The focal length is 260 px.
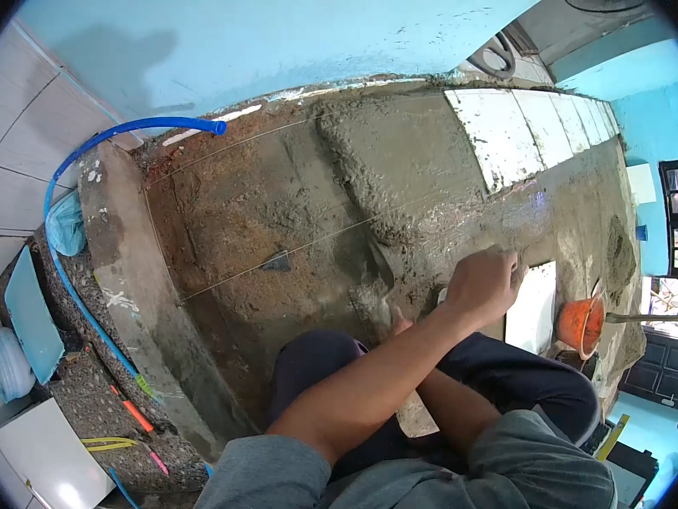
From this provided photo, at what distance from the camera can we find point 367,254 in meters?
0.641

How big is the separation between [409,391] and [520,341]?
764 millimetres

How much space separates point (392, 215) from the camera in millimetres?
606

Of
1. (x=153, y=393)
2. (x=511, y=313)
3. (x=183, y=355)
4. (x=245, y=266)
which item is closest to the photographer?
(x=153, y=393)

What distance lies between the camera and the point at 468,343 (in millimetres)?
566

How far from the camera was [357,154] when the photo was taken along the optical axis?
22.94 inches

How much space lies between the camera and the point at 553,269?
782 millimetres

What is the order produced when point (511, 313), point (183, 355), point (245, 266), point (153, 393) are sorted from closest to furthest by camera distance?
point (153, 393)
point (183, 355)
point (245, 266)
point (511, 313)

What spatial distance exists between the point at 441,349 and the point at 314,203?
1.458 ft

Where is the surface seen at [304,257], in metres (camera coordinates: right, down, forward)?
(-0.079, 0.006, 0.608)

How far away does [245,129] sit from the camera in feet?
1.862

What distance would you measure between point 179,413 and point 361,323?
18.56 inches

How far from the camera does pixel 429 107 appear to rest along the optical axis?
24.56 inches

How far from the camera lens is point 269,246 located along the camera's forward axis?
58.8 cm

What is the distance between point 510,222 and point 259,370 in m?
0.882

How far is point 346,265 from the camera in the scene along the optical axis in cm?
62.8

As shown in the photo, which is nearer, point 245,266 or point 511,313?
point 245,266

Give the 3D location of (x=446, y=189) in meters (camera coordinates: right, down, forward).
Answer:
(0.283, -0.171, 0.636)

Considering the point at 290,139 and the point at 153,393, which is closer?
the point at 153,393

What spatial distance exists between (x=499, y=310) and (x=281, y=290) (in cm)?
46.3

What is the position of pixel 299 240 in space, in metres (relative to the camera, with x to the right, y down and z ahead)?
(-0.092, -0.034, 0.604)

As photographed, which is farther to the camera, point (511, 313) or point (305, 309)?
point (511, 313)

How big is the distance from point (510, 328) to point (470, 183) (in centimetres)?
51.5
